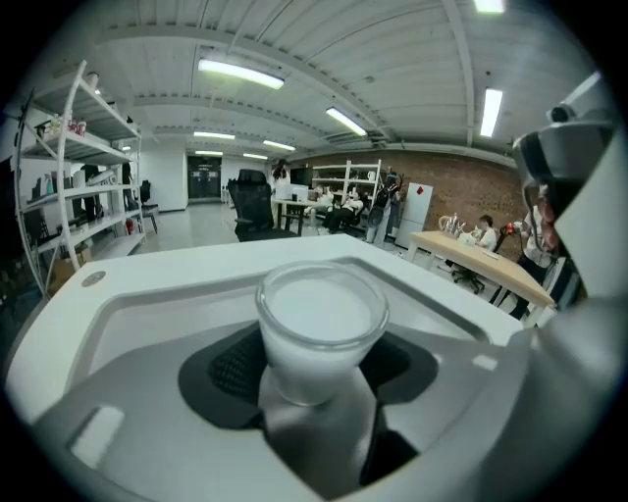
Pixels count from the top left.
the surface at [346, 186] depth (meters) = 3.61
which farther the surface at [229, 157] vs the surface at [250, 203] = surface at [229, 157]
distance camera to the surface at [296, 158] (meters) = 5.07
the surface at [343, 221] camera depth (meters) = 3.02
